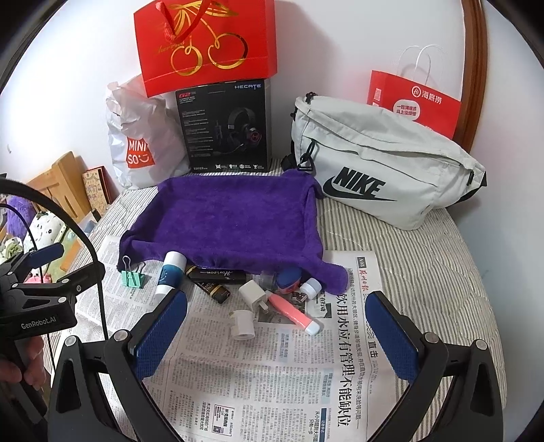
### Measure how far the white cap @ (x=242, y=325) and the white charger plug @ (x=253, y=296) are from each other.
1.6in

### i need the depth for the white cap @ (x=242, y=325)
8.8in

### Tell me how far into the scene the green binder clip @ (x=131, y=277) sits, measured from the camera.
10.9in

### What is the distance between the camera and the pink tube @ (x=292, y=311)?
9.9in

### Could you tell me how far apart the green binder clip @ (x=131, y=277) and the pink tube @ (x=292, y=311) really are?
10.2in

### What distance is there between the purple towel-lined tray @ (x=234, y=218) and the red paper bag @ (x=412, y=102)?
18.2in

